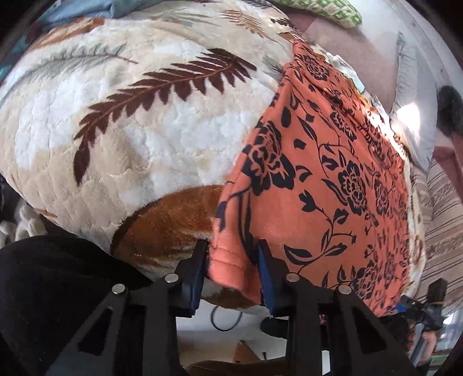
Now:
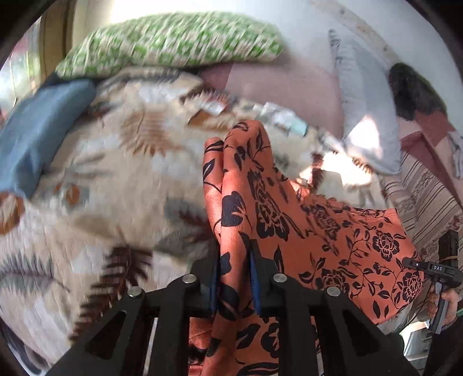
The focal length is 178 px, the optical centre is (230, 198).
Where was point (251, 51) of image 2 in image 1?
[336, 13]
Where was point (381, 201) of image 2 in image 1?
[409, 183]
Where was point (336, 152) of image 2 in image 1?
[383, 120]
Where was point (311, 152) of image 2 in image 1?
hidden
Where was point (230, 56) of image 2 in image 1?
[319, 9]
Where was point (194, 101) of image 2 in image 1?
[282, 26]
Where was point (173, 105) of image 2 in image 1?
[265, 20]
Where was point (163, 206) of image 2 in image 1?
[263, 57]
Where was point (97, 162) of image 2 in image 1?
[201, 17]
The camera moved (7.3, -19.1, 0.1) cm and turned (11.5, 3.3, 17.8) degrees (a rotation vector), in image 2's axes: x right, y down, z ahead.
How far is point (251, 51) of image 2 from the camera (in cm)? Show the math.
Same point in image 1: (336, 13)
Lens distortion: too large to triangulate
Depth by eye ≈ 35.3 cm
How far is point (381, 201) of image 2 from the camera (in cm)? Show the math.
Same point in image 1: (409, 183)
Lens distortion: too large to triangulate
Depth by eye ≈ 48.1 cm
